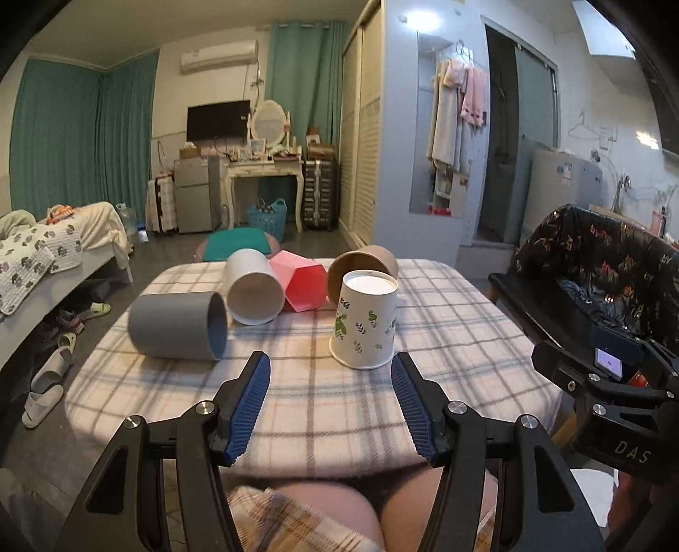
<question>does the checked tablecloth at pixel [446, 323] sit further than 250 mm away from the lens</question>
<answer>Yes.</answer>
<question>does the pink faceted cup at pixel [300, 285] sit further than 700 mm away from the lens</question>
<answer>No.</answer>
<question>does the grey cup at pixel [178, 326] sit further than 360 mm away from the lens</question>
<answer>No.</answer>
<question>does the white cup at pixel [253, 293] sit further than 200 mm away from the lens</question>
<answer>Yes.</answer>
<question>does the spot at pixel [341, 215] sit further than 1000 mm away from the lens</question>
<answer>Yes.</answer>
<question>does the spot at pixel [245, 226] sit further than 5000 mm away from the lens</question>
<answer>No.</answer>
